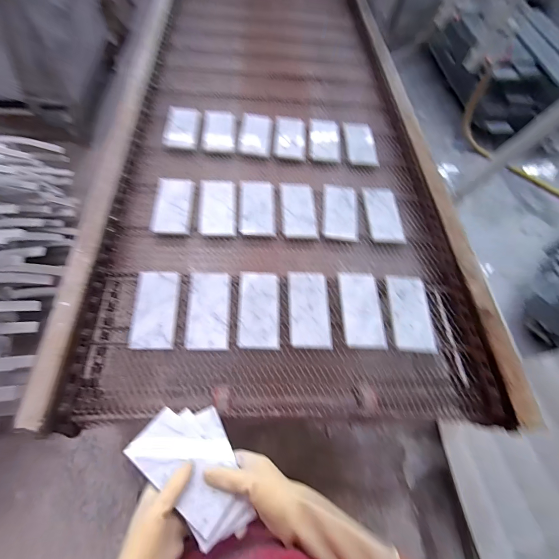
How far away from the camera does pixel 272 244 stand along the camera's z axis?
683mm

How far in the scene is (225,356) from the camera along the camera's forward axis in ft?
1.853

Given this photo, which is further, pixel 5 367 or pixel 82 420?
pixel 5 367

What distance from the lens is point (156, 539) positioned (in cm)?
35.0

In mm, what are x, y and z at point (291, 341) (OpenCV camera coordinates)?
(21, 120, 591)

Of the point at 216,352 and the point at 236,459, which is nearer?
the point at 236,459

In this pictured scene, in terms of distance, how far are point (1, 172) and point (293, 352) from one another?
54.41 inches

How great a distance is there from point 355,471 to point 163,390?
39.20 inches

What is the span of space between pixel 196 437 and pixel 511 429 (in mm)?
623

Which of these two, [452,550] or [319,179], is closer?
[319,179]

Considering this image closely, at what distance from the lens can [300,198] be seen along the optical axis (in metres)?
0.739

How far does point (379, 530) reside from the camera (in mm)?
1134

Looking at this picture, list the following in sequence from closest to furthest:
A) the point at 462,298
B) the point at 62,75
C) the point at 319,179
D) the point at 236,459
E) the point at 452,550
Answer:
1. the point at 236,459
2. the point at 462,298
3. the point at 319,179
4. the point at 452,550
5. the point at 62,75

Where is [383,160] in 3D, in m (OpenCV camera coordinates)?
(0.299, -0.348, 0.864)

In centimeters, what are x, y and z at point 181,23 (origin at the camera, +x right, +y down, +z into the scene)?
(-39.1, -102.5, 109.5)

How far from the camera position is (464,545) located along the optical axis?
1204 millimetres

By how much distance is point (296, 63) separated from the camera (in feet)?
3.461

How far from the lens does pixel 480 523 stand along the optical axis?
3.734ft

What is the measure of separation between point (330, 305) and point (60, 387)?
526mm

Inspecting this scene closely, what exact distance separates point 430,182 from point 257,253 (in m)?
0.563

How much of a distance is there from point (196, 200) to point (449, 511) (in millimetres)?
1462

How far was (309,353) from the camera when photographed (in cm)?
59.6

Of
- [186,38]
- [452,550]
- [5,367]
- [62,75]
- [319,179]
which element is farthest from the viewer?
[62,75]
